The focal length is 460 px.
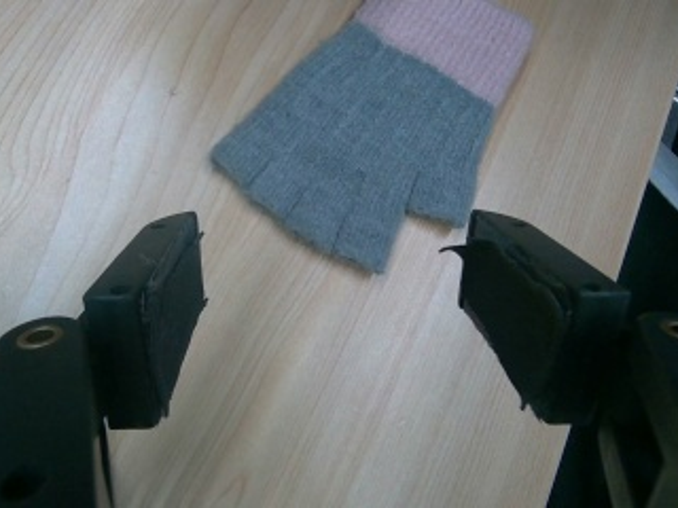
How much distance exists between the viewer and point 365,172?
0.725 ft

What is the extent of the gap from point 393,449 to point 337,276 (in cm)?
7.8

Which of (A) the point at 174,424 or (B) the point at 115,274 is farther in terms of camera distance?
(A) the point at 174,424

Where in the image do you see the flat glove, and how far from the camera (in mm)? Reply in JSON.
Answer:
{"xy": [363, 159], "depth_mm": 222}

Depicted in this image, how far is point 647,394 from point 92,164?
0.679ft

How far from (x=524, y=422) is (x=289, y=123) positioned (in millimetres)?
175

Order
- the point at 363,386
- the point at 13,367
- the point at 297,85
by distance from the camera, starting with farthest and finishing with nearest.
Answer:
the point at 297,85 > the point at 363,386 > the point at 13,367

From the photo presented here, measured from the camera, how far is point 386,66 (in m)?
0.235

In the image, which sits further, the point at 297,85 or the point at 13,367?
the point at 297,85

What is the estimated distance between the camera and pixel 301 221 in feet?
0.682

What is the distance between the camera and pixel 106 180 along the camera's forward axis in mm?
194

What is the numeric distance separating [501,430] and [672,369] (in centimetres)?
16.2

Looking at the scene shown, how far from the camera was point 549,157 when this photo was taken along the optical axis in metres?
0.246

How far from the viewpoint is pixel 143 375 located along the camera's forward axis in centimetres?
7.4

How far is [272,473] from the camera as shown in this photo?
18.5cm

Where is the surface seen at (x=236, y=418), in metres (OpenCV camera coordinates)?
(-0.043, 0.068, 0.186)

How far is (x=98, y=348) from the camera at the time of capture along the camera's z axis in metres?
0.072

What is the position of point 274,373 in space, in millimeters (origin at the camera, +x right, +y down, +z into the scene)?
(-28, 51, 193)
